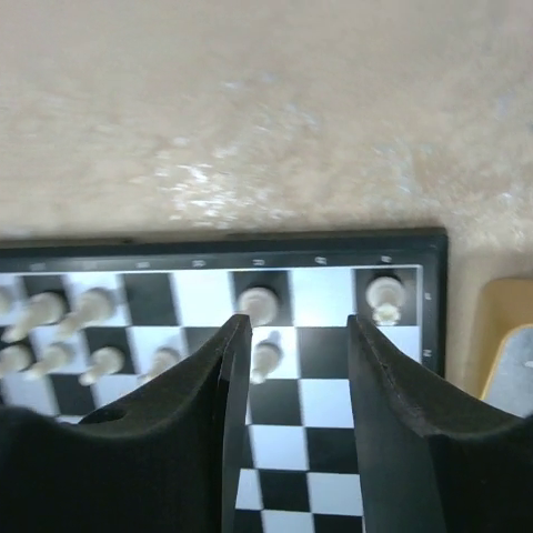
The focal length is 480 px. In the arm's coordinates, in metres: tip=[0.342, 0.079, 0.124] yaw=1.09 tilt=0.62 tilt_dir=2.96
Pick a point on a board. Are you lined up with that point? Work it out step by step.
Board: at (157, 253)
Spot straight below the gripper: (338, 250)
Error right in the picture ≈ -0.095 m
Error up in the picture ≈ -0.006 m
Picture right, in the arm's axes = (cos(yaw), sin(yaw)) = (cos(1.09), sin(1.09)) = (0.462, 0.887)
Picture up, in the arm's axes = (-sin(yaw), cos(yaw)) = (-0.887, 0.462)
Move = error right × picture right + error up × picture up = -0.095 × (0.462, 0.887) + (-0.006) × (-0.887, 0.462) = (-0.039, -0.087) m
New position = tip + move = (0.342, 0.079) + (-0.039, -0.087) = (0.303, -0.008) m
Length of the move = √((-0.039)² + (-0.087)²) = 0.095 m
Lined up (within 0.02 m)? 0.095 ≥ 0.02, so no
